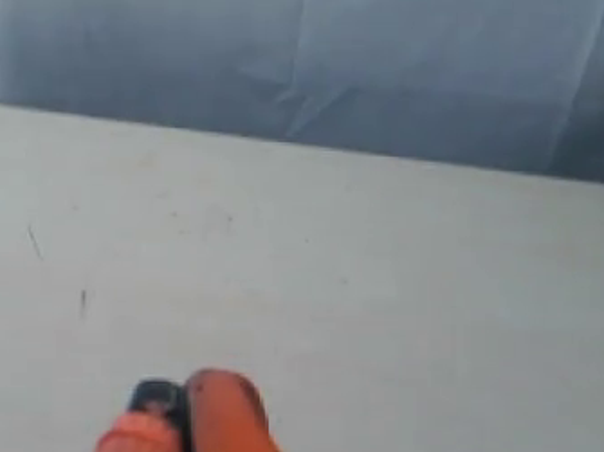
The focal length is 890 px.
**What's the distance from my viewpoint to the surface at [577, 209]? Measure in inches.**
Approx. 26.4 in.

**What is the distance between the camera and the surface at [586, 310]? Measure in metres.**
Approx. 0.593 m.

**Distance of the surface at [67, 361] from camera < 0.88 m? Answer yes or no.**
Yes.

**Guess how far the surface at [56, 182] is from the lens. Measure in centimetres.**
Approx. 60.1 cm.

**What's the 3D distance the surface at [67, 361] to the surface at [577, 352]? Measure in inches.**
Approx. 12.0 in.

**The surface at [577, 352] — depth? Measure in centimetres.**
Approx. 56.4 cm.

